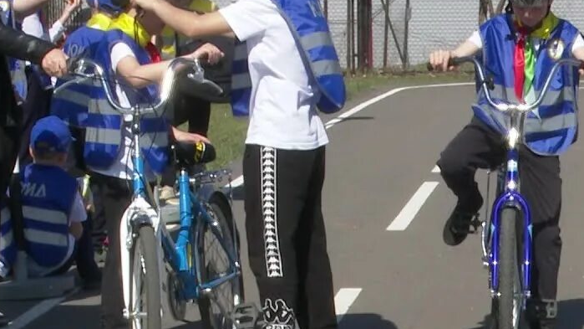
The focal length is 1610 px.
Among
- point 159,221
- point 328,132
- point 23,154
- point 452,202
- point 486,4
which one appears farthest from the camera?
point 486,4

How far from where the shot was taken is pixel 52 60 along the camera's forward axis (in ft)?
22.1

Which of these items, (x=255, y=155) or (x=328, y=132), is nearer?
(x=255, y=155)

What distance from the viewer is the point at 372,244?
1106 centimetres

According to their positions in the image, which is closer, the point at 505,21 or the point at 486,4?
the point at 505,21

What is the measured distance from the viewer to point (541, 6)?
750 centimetres

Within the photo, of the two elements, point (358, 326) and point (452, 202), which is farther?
point (452, 202)

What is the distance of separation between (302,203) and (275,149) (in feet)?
0.93

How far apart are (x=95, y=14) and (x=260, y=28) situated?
3.06 ft

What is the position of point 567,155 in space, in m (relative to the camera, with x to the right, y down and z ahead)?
(2.62, -0.09, 15.27)

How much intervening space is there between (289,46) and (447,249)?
4.10m

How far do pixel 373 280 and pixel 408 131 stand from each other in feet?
26.9

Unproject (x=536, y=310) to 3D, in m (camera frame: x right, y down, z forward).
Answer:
(1.16, 0.69, 7.65)

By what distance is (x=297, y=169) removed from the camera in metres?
6.99

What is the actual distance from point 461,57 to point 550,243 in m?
0.98

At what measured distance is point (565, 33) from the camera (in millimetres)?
7612

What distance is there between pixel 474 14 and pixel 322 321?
29.2m

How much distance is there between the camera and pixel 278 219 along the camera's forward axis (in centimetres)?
702

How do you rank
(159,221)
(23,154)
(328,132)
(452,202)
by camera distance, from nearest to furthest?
1. (159,221)
2. (23,154)
3. (452,202)
4. (328,132)

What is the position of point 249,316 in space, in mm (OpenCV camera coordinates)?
(-204, 724, 7724)

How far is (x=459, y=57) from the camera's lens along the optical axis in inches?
292

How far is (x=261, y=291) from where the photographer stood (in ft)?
23.2

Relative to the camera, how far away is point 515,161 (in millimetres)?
7300
